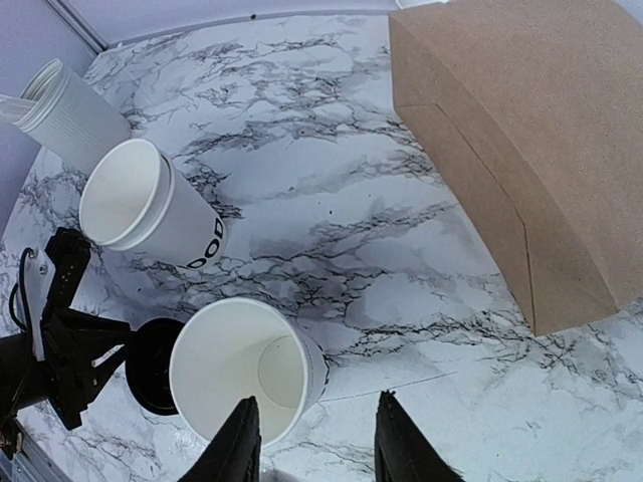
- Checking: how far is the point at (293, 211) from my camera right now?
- 32.8 centimetres
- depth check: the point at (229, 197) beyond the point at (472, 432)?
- yes
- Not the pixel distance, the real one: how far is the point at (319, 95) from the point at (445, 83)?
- 18.9 centimetres
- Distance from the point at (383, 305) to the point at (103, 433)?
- 33.8 centimetres
